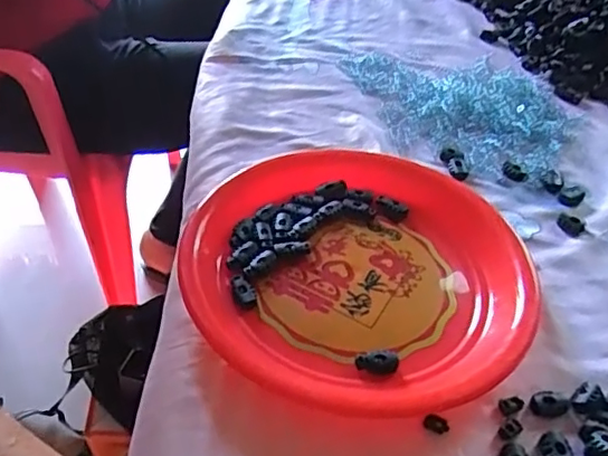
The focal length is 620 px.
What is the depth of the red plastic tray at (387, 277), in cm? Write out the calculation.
Endpoints: (179, 281), (540, 284)
Actual span ≈ 28.3 cm
Span in the image = sqrt((540 - 179)^2 + (284 - 281)^2) = 361 px
Distance from the camera = focal length * actual span / span in the image = 620 * 28.3 / 361 = 48.6 cm
